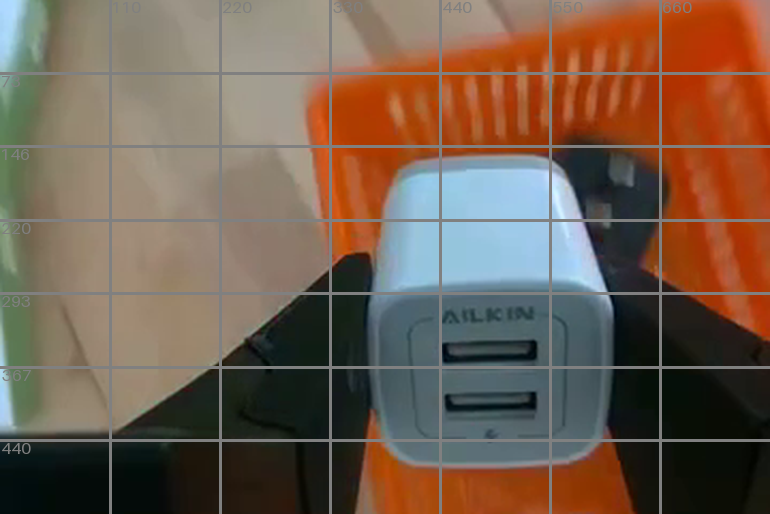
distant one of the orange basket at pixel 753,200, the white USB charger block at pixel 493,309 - the orange basket
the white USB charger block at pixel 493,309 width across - 0.031 metres
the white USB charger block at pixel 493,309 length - 0.047 metres
